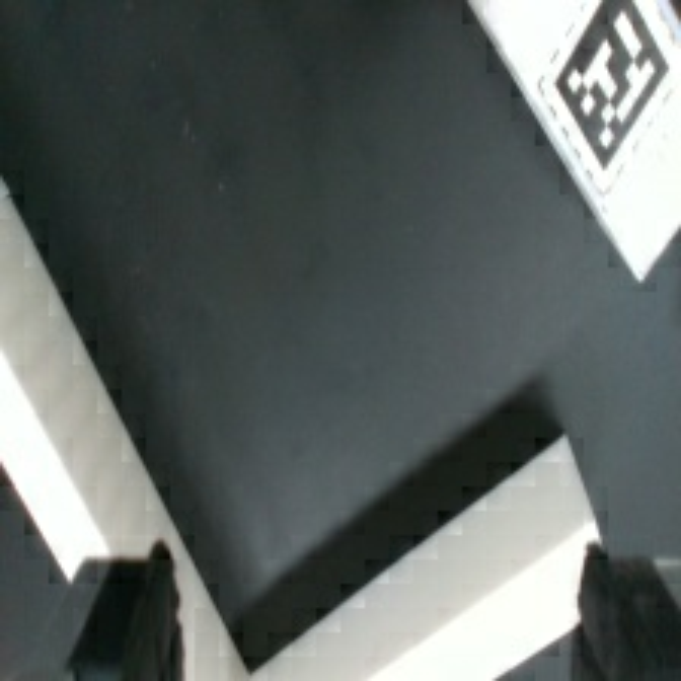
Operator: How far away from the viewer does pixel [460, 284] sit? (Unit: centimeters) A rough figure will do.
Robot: 17 cm.
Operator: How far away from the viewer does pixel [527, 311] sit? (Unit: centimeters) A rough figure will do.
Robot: 17 cm.
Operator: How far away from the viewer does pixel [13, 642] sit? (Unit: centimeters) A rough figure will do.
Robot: 23 cm.
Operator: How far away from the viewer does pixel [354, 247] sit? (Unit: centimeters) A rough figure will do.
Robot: 17 cm.
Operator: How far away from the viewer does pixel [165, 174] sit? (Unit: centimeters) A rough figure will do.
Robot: 17 cm.
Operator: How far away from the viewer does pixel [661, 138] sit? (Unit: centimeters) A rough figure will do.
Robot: 12 cm.
